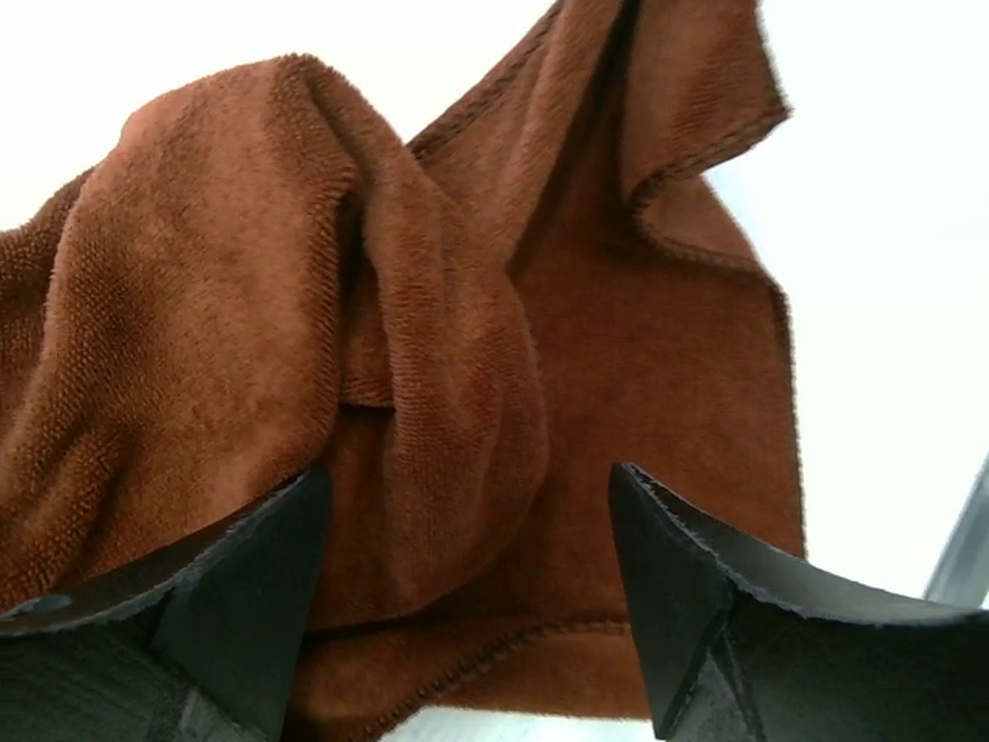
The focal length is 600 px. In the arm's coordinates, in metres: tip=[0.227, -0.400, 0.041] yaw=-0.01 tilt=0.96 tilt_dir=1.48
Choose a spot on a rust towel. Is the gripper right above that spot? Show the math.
Rust towel: at (482, 313)
Where the gripper would land: (471, 475)
Gap right in the image ≈ 0.002 m
Gap up in the image ≈ 0.037 m
Image right, in the arm's axes = (cos(yaw), sin(yaw)) = (cos(-0.01), sin(-0.01)) = (1.000, -0.010)
Image up, in the arm's axes = (-sin(yaw), cos(yaw)) = (0.010, 1.000)
Move = gap right × image right + gap up × image up = 0.002 × (1.000, -0.010) + 0.037 × (0.010, 1.000) = (0.002, 0.037) m
Target = tip + move = (0.227, -0.400) + (0.002, 0.037) = (0.229, -0.363) m
Length of the move = √(0.002² + 0.037²) = 0.037 m
Lined up (within 0.02 m)? 0.037 ≥ 0.02, so no
